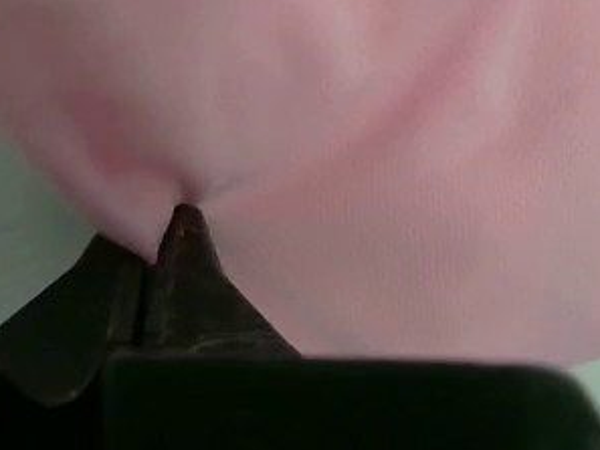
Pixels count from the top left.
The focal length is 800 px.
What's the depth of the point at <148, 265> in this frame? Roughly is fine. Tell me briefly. Somewhere near 11 centimeters.
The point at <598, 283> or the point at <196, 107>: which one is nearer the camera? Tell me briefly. The point at <196, 107>, by the look of it.
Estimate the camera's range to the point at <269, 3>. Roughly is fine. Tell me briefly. Its depth is about 14 centimeters.
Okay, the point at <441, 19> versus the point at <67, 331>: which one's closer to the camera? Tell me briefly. I'd say the point at <67, 331>.
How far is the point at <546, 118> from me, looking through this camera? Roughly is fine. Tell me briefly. Roughly 18 centimeters.
